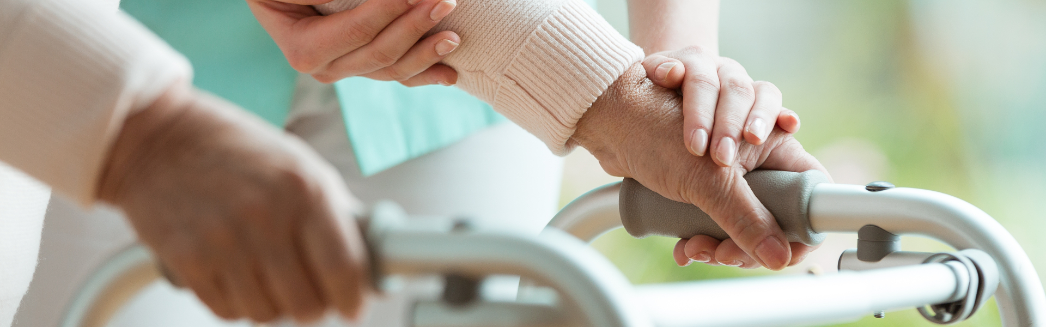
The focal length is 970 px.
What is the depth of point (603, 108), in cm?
55.0
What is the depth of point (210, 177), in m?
0.324
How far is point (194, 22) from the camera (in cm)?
65.9
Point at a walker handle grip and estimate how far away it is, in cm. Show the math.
Position in the image: (698, 222)
Edges: (622, 214), (827, 180)
Span in the image = √((827 - 622)² + (214 - 180)²) = 208 px
True span ≈ 11.0 cm
Distance from the camera = focal length · true span / span in the image = 970 · 11.0 / 208 = 51.3 cm
